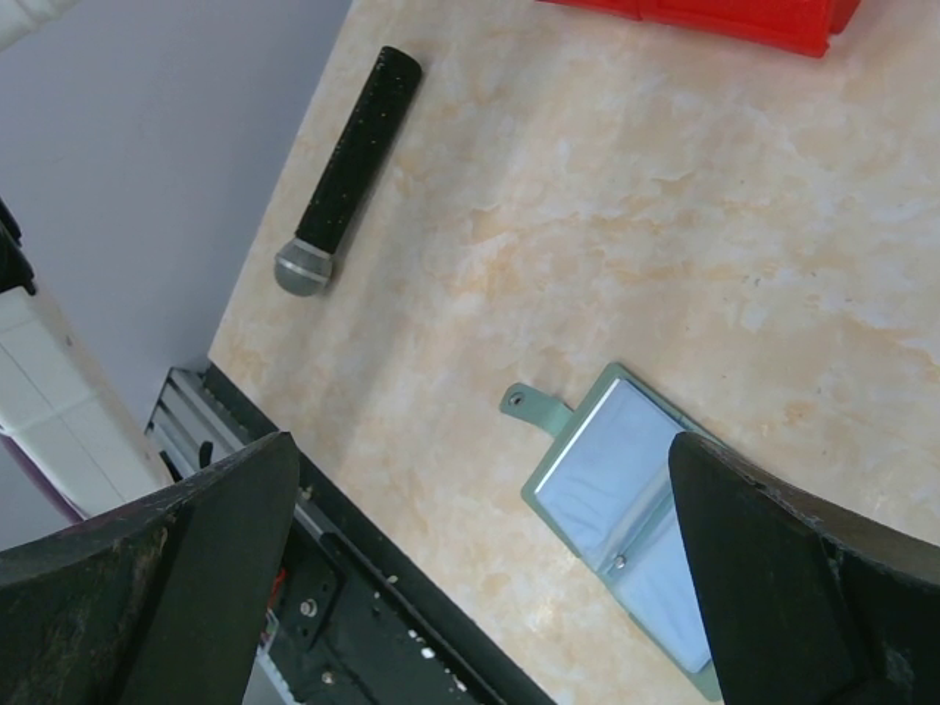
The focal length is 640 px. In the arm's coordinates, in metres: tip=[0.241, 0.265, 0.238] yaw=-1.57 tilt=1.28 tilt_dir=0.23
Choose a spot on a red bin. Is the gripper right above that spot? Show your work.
Red bin: pixel (795, 35)
Where the gripper would land: (763, 514)
Gap right in the picture ≈ 0.060 m
Gap up in the picture ≈ 0.234 m
Picture right, in the arm's axes = (cos(yaw), sin(yaw)) = (cos(-1.57), sin(-1.57)) = (0.001, -1.000)
Picture up, in the arm's axes = (-sin(yaw), cos(yaw)) = (1.000, 0.001)
Move = gap right × picture right + gap up × picture up = 0.060 × (0.001, -1.000) + 0.234 × (1.000, 0.001) = (0.234, -0.060) m
Target = tip + move = (0.241, 0.265) + (0.234, -0.060) = (0.475, 0.205) m
Length of the move = √(0.234² + (-0.060)²) = 0.242 m
Lined up (within 0.02 m)? 0.242 ≥ 0.02, so no
